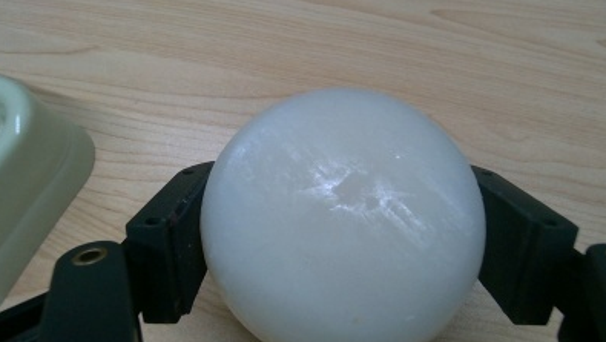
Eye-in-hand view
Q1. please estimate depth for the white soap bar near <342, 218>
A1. Roughly 6.7 cm

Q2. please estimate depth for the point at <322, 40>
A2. Roughly 15.9 cm

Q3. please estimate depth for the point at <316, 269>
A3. Roughly 6.4 cm

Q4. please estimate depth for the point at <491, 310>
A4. Roughly 10.8 cm

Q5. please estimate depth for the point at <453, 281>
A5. Roughly 6.5 cm

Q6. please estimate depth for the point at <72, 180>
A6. Roughly 12.5 cm

